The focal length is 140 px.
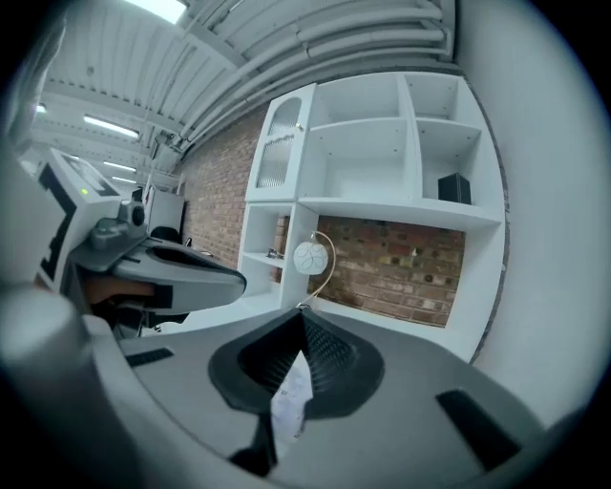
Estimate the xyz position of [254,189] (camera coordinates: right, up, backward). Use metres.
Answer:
(-0.231, 0.235, -0.627)

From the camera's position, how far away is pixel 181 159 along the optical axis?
8.244ft

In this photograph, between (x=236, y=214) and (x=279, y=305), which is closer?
(x=279, y=305)

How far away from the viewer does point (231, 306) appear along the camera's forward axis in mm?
593

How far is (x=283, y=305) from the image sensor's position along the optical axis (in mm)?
538

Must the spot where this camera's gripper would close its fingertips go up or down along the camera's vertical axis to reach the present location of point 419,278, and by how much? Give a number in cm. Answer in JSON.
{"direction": "down", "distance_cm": 11.9}

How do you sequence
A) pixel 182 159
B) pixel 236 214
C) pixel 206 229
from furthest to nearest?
pixel 182 159, pixel 206 229, pixel 236 214

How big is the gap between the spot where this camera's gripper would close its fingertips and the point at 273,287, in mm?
785

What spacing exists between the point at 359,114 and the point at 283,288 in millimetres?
990

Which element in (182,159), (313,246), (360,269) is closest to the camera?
(313,246)

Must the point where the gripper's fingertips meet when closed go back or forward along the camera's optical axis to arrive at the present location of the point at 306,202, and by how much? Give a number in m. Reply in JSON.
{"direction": "forward", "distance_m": 0.417}

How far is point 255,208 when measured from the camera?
0.683m

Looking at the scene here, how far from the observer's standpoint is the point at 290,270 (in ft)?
1.822

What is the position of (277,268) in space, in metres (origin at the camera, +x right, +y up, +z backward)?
(-0.176, -0.186, -0.920)

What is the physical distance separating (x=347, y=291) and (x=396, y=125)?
75.5 centimetres

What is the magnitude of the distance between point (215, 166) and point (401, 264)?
82.78 inches

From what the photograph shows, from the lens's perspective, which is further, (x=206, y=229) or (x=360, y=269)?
(x=206, y=229)

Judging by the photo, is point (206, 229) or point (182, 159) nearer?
point (206, 229)

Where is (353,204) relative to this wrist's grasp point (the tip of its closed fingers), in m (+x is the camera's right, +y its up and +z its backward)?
(0.168, 0.169, -0.343)

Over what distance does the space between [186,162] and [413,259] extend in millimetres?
3888

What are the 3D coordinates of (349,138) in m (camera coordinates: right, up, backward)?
(0.192, 0.431, -0.517)

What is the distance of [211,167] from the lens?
1589 millimetres

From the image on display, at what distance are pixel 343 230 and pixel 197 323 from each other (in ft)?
2.503

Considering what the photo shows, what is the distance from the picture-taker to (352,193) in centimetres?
66.1

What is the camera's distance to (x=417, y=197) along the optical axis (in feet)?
1.097

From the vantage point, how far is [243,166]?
1.206 metres

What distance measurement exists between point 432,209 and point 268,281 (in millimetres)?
829
